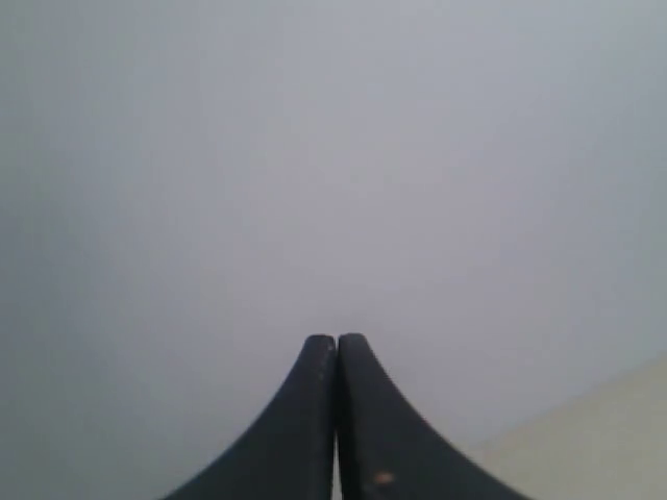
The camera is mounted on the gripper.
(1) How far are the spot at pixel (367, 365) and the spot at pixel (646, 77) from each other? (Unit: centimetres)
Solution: 58.5 centimetres
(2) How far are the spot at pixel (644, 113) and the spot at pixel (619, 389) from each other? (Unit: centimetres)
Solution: 31.8 centimetres
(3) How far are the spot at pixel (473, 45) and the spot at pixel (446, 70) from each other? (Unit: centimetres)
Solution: 3.7 centimetres
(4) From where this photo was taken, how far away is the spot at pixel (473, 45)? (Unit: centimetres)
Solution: 54.2 centimetres
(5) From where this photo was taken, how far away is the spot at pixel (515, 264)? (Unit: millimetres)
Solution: 608 millimetres
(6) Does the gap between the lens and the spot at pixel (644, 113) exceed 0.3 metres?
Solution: yes
